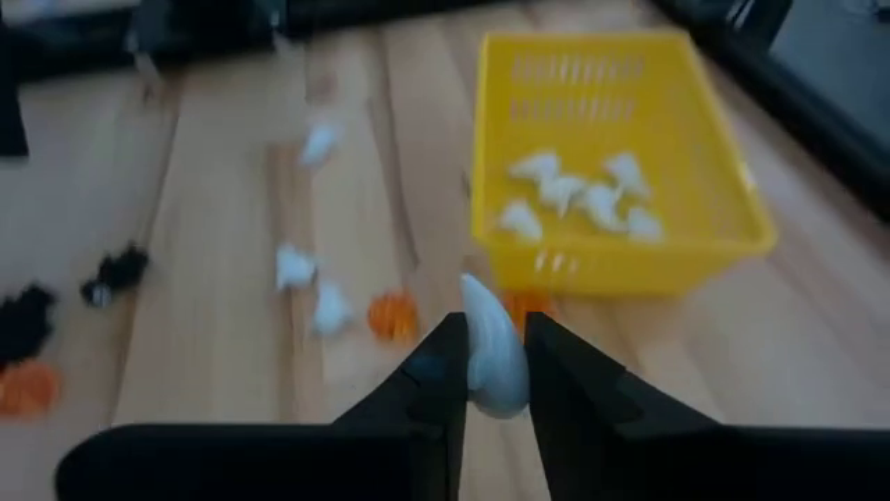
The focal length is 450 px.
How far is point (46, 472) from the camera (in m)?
0.18
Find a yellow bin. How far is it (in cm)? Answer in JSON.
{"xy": [591, 98], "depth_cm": 27.5}
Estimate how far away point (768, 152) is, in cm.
27.1
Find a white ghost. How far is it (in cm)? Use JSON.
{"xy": [295, 273], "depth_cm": 22.4}
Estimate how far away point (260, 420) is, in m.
0.19
